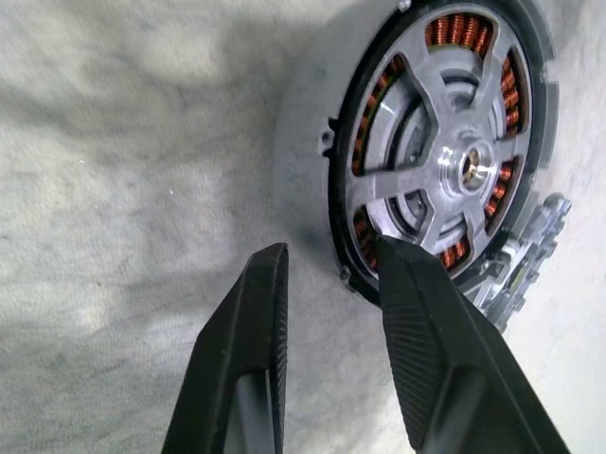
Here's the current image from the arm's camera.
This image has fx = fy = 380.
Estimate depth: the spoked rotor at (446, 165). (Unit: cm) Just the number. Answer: 11.0
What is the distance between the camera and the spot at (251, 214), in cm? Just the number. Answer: 10.5
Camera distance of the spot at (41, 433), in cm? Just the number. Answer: 8.9
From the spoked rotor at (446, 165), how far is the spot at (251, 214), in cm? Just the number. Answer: 5.9
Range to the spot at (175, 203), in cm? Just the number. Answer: 9.3
